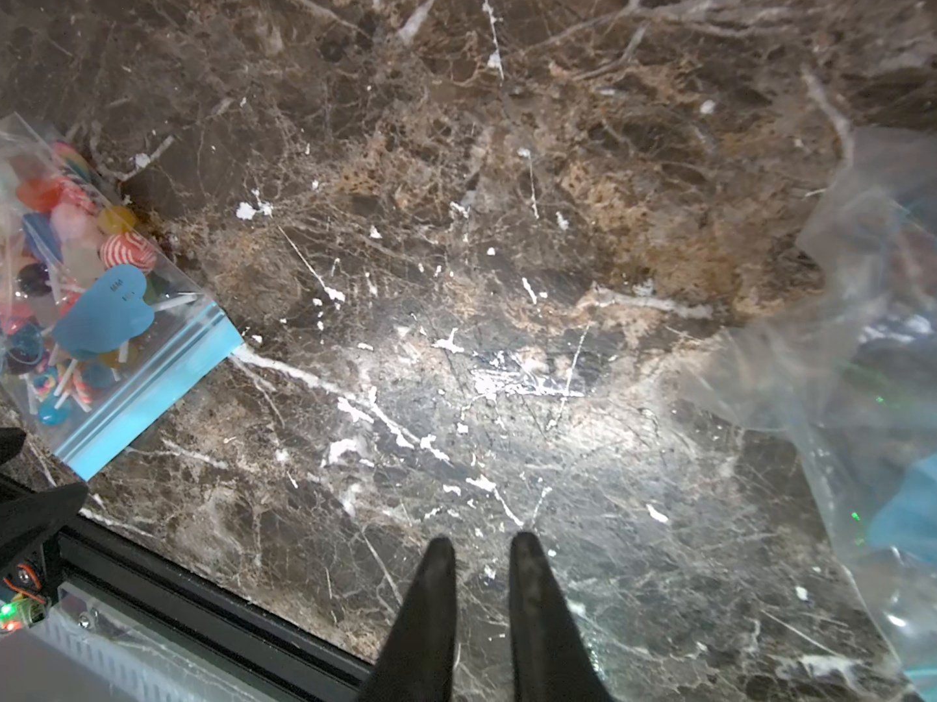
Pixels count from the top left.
### Would a move to the left bring the gripper in line with the ziploc bag located at (91, 327)?
yes

### Quick sanity check: is the marble closer than 0.059 m to the end effector tips?
no

### From the fingertips, how far forward (along the gripper axis) is the ziploc bag located at (91, 327), in m?
Looks like 0.123 m.

